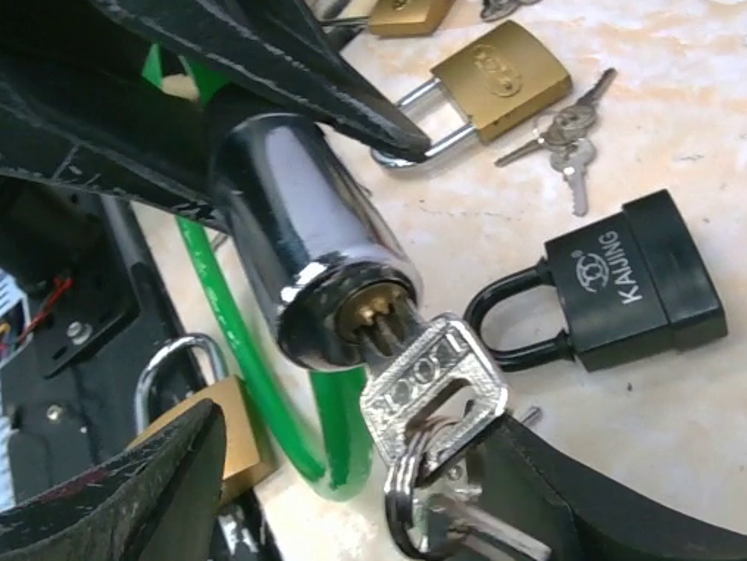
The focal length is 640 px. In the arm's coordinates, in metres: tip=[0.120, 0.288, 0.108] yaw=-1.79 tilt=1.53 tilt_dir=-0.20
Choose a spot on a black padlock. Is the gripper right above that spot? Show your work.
Black padlock: at (624, 270)
Where the gripper would land: (349, 413)
Gap right in the image ≈ 0.070 m
Gap up in the image ≈ 0.072 m
Image right, in the arm's axes = (cos(yaw), sin(yaw)) = (cos(-1.79), sin(-1.79)) = (-0.217, -0.976)
Image up, in the arm's axes = (-sin(yaw), cos(yaw)) = (0.976, -0.217)
Move = gap right × image right + gap up × image up = 0.070 × (-0.217, -0.976) + 0.072 × (0.976, -0.217) = (0.055, -0.084) m
Target = tip + move = (0.120, 0.288) + (0.055, -0.084) = (0.175, 0.204) m
Length of the move = √(0.055² + (-0.084)²) = 0.100 m
Lined up (within 0.02 m)? 0.100 ≥ 0.02, so no
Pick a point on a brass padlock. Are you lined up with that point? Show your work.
Brass padlock: at (502, 78)
Where the gripper would land: (349, 413)
Gap right in the image ≈ 0.045 m
Gap up in the image ≈ 0.213 m
Image right, in the arm's axes = (cos(yaw), sin(yaw)) = (cos(-1.79), sin(-1.79)) = (-0.217, -0.976)
Image up, in the arm's axes = (-sin(yaw), cos(yaw)) = (0.976, -0.217)
Move = gap right × image right + gap up × image up = 0.045 × (-0.217, -0.976) + 0.213 × (0.976, -0.217) = (0.198, -0.090) m
Target = tip + move = (0.120, 0.288) + (0.198, -0.090) = (0.318, 0.198) m
Length of the move = √(0.198² + (-0.090)²) = 0.217 m
Lined up (within 0.02 m)? 0.217 ≥ 0.02, so no
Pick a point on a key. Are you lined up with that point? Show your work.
Key: at (571, 159)
Where the gripper would land: (349, 413)
Gap right in the image ≈ 0.065 m
Gap up in the image ≈ 0.157 m
Image right, in the arm's axes = (cos(yaw), sin(yaw)) = (cos(-1.79), sin(-1.79)) = (-0.217, -0.976)
Image up, in the arm's axes = (-sin(yaw), cos(yaw)) = (0.976, -0.217)
Move = gap right × image right + gap up × image up = 0.065 × (-0.217, -0.976) + 0.157 × (0.976, -0.217) = (0.139, -0.098) m
Target = tip + move = (0.120, 0.288) + (0.139, -0.098) = (0.259, 0.190) m
Length of the move = √(0.139² + (-0.098)²) = 0.170 m
Lined up (within 0.02 m)? 0.170 ≥ 0.02, so no
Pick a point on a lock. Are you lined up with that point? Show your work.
Lock: at (247, 461)
Where the gripper would land: (349, 413)
Gap right in the image ≈ -0.089 m
Gap up in the image ≈ 0.041 m (measured parallel to the ground, though from here the point appears below the landing spot)
Image right, in the arm's axes = (cos(yaw), sin(yaw)) = (cos(-1.79), sin(-1.79)) = (-0.217, -0.976)
Image up, in the arm's axes = (-sin(yaw), cos(yaw)) = (0.976, -0.217)
Move = gap right × image right + gap up × image up = -0.089 × (-0.217, -0.976) + 0.041 × (0.976, -0.217) = (0.059, 0.078) m
Target = tip + move = (0.120, 0.288) + (0.059, 0.078) = (0.179, 0.366) m
Length of the move = √(0.059² + 0.078²) = 0.098 m
Lined up (within 0.02 m)? 0.098 ≥ 0.02, so no
